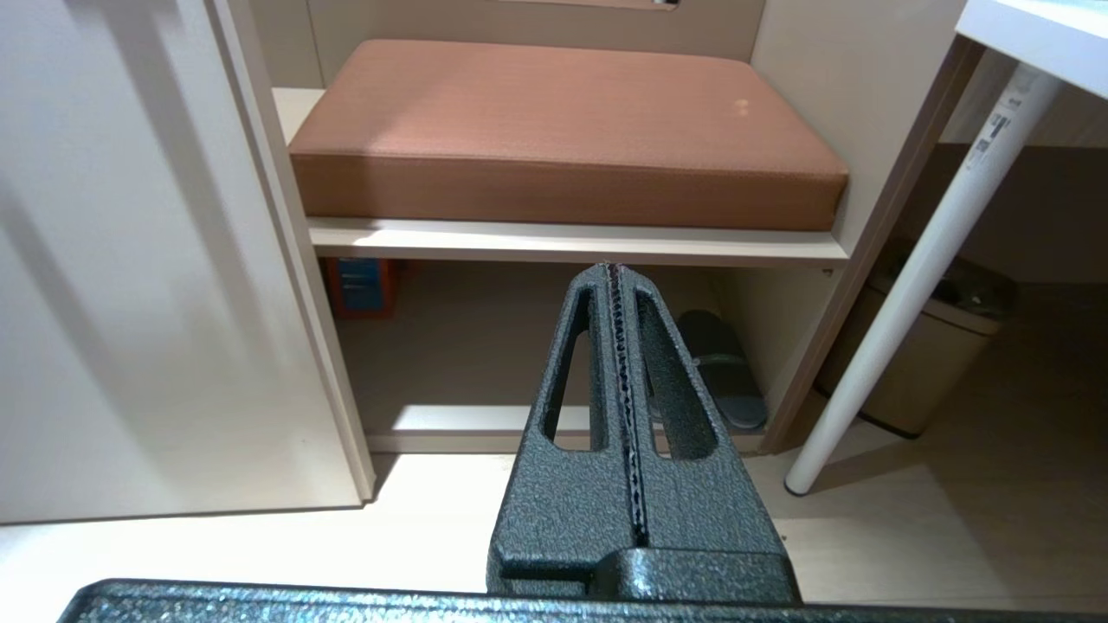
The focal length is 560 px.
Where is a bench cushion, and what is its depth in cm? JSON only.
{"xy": [460, 131], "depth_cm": 68.7}
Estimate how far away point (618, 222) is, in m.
0.708
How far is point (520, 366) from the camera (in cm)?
101.6
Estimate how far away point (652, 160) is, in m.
0.668
